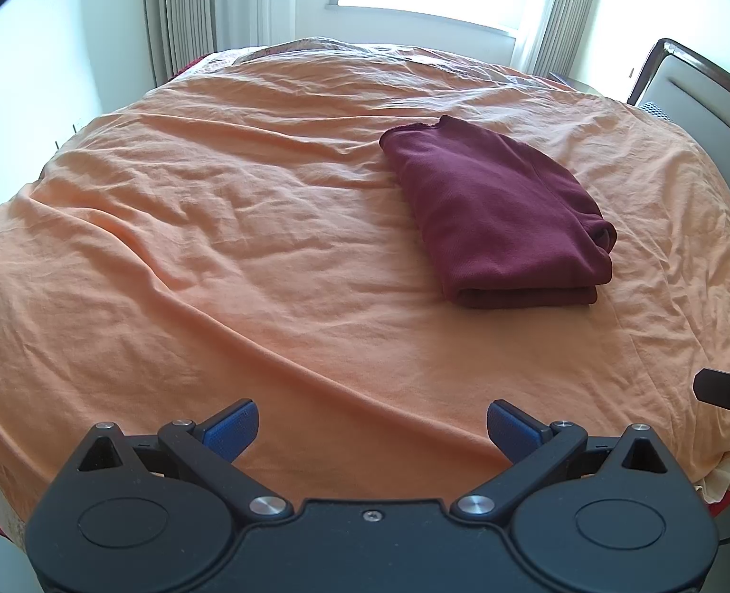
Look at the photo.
How big is the depth gap between pixel x=384, y=79 and pixel x=482, y=468?
I'd say 364 mm.
Give a pixel on the maroon garment, and its distance along the optical axis in mm.
x=499, y=213, 325 mm
Where in the image do you see the orange bed sheet, and how far from the camera (in mm)?
x=225, y=256, 319 mm
